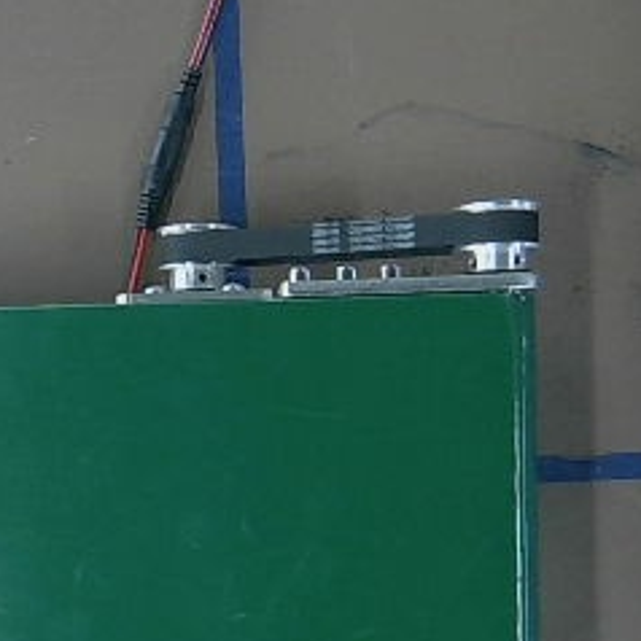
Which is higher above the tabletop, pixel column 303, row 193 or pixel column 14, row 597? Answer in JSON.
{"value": "pixel column 14, row 597"}
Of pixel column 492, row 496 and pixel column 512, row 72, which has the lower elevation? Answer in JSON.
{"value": "pixel column 512, row 72"}
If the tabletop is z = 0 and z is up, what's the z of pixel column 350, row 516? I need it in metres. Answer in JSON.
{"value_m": 0.070}
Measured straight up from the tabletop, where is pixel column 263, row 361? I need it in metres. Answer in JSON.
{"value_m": 0.070}
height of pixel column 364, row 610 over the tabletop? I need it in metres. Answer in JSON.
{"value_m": 0.071}
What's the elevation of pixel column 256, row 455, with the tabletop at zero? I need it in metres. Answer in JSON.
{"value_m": 0.070}
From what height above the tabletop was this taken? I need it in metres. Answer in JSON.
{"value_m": 0.462}
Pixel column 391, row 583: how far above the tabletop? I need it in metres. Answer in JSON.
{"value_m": 0.071}
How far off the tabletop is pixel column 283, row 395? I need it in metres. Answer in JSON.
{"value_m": 0.070}
